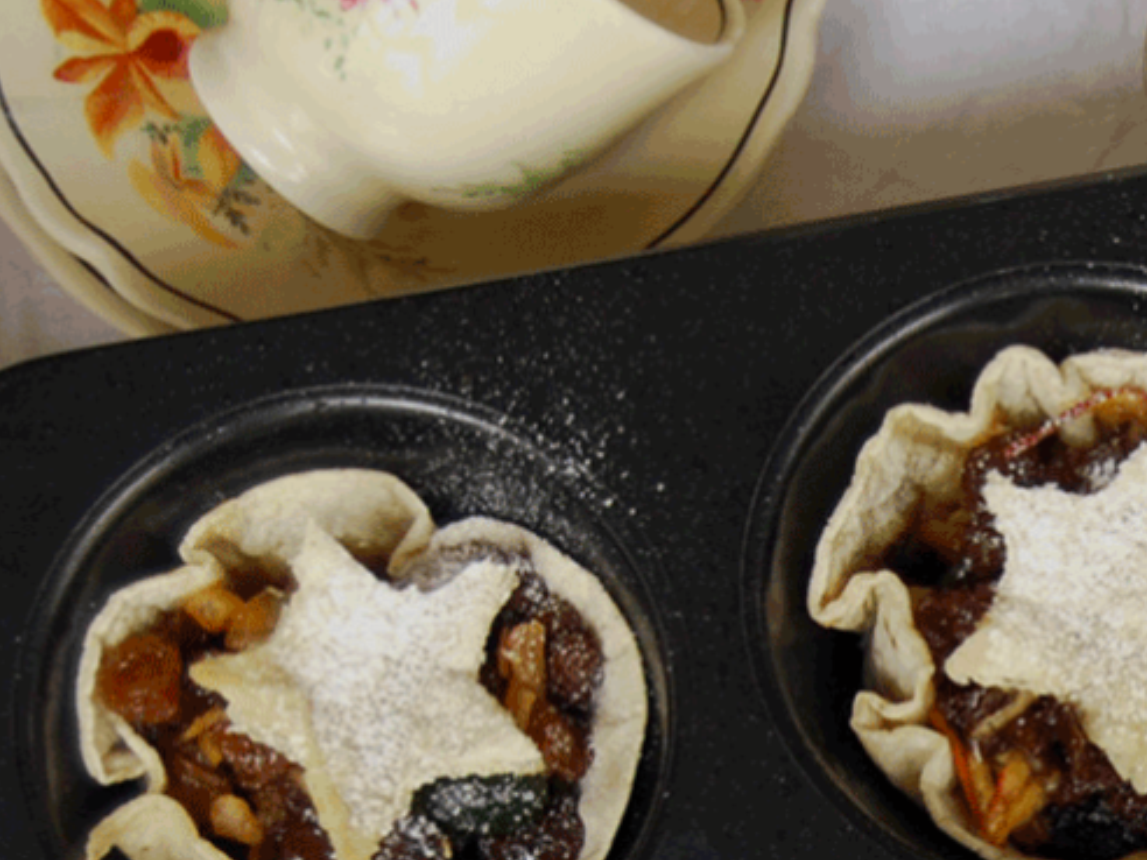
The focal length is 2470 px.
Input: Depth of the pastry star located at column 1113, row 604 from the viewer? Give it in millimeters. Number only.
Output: 307
